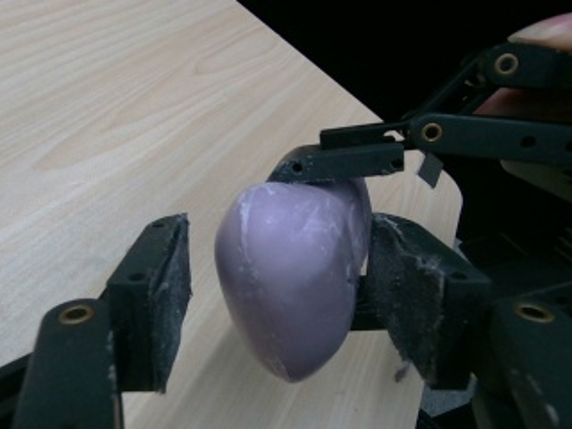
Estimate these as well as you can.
the point at column 265, row 236 vs the point at column 276, row 129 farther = The point at column 276, row 129
shallower of the point at column 31, row 211 and the point at column 569, row 277 = The point at column 569, row 277
Euclidean distance the point at column 569, row 277 to the point at column 276, row 129 = 22.9 cm
spatial distance the point at column 56, row 240 to the point at column 447, row 338 = 17.9 cm
